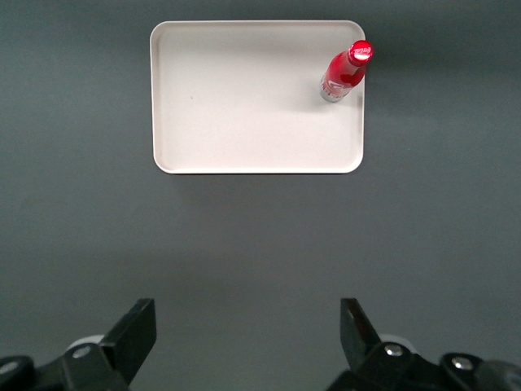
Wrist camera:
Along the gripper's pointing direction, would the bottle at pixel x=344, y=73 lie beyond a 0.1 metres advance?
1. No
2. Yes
2
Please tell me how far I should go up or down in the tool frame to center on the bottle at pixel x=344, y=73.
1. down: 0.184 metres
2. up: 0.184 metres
2
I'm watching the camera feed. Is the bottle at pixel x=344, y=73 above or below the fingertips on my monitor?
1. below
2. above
2
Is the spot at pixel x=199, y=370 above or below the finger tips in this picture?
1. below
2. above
1
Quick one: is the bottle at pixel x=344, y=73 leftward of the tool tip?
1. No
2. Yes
1
